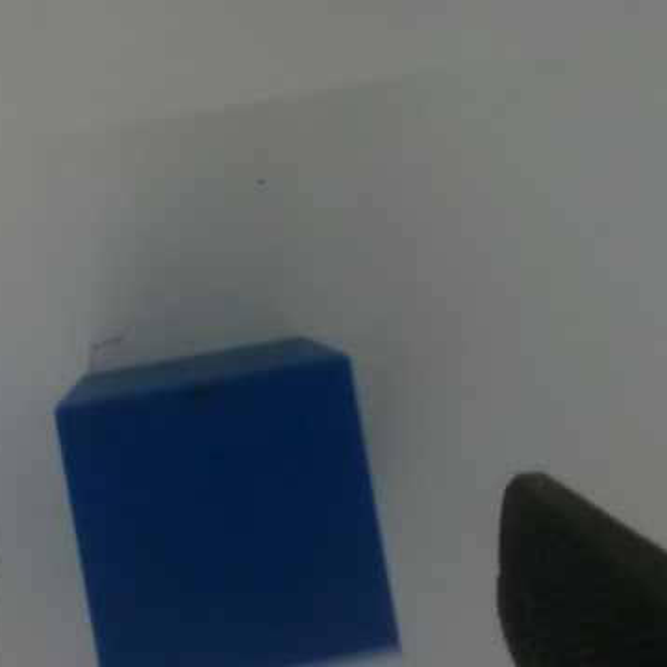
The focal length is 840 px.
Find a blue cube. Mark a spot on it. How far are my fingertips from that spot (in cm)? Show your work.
Where the fingertips would meet: at (251, 551), depth ≈ 11.9 cm
Blue cube: at (213, 441), depth ≈ 14.1 cm
Forward = object depth - fingertip depth = 14.1 - 11.9 = 2.2 cm
Right of the fingertips ≈ -0.6 cm
Down from the fingertips ≈ -1.3 cm
Straight-line distance = √(forward² + right² + down²) = √(2.2² + (-0.6)² + (-1.3)²) = 2.6 cm
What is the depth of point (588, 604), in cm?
9.4
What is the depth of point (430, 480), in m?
0.194
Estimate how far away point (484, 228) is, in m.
0.193
